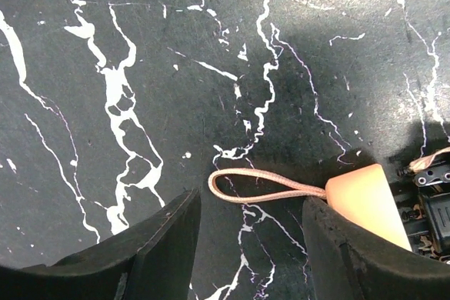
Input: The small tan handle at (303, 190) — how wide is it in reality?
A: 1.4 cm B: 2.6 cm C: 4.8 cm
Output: A
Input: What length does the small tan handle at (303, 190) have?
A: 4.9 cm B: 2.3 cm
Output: A
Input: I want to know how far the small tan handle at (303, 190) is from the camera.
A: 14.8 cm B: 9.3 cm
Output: A
